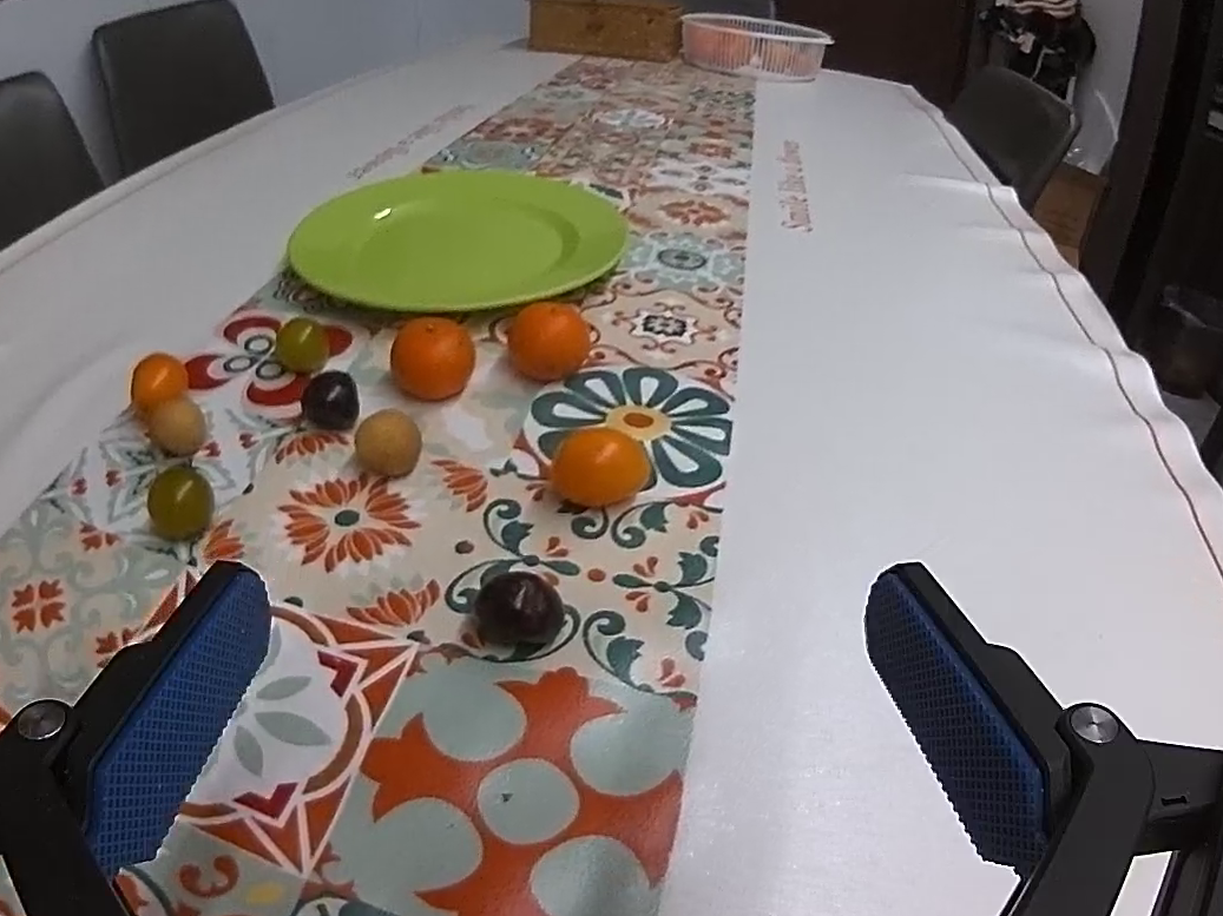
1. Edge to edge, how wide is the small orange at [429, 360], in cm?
4 centimeters
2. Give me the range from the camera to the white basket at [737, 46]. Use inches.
43 inches
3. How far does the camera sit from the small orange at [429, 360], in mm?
330 millimeters
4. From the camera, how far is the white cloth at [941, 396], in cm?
36 centimeters
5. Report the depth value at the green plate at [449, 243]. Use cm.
48 centimeters
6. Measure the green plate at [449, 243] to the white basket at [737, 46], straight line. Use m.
0.81 meters
